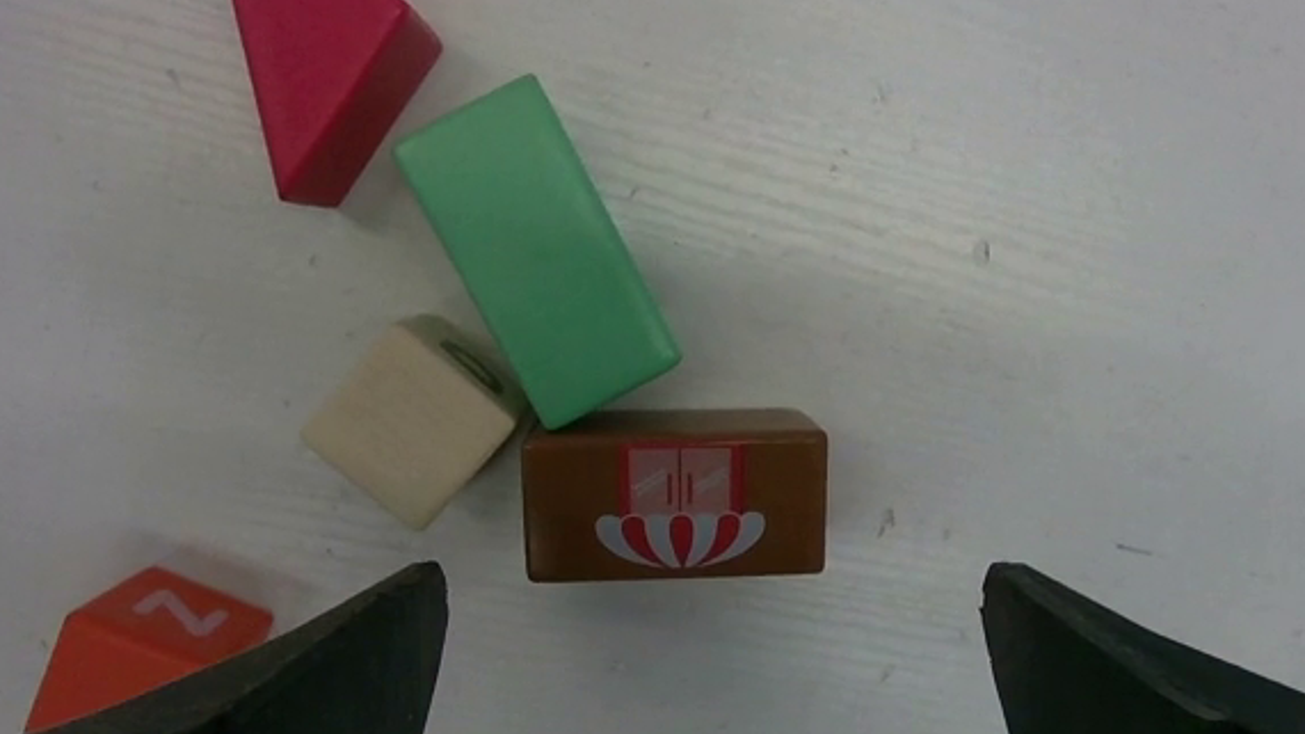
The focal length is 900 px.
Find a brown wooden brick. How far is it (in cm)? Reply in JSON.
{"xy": [636, 495], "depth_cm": 17.3}
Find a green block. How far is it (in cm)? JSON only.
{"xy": [494, 170], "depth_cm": 15.9}
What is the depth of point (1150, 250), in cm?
20.2
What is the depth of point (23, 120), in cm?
17.4
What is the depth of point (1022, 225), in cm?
19.8
